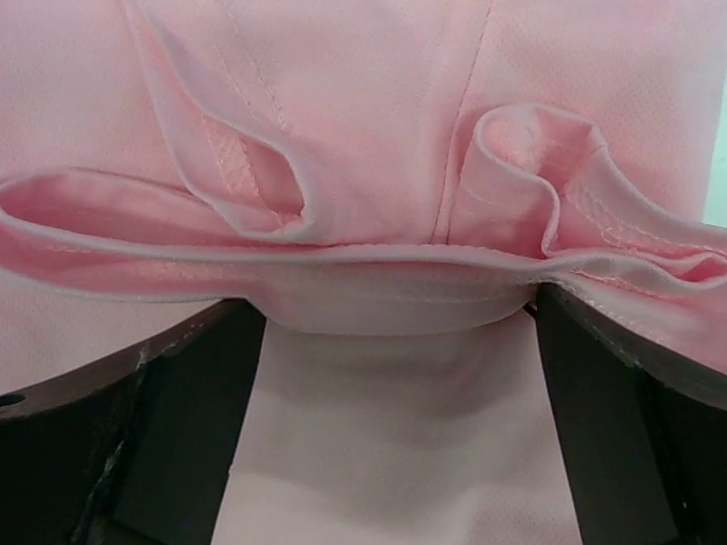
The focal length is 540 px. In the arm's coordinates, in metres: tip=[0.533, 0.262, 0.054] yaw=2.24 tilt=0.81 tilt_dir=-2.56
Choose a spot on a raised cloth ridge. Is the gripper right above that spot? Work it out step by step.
Raised cloth ridge: pixel (600, 262)
Spot straight below the gripper: (399, 297)
Gap right in the picture ≈ 0.051 m
Gap up in the picture ≈ 0.011 m
Picture right, in the arm's axes = (cos(yaw), sin(yaw)) = (cos(2.24), sin(2.24)) = (-0.620, 0.784)
Picture up, in the arm's axes = (-sin(yaw), cos(yaw)) = (-0.784, -0.620)
Move = gap right × picture right + gap up × picture up = 0.051 × (-0.620, 0.784) + 0.011 × (-0.784, -0.620) = (-0.040, 0.033) m
New position = tip + move = (0.533, 0.262) + (-0.040, 0.033) = (0.493, 0.295) m
Distance to move = √((-0.040)² + 0.033²) = 0.052 m
Lined up (within 0.02 m)? 0.052 ≥ 0.02, so no
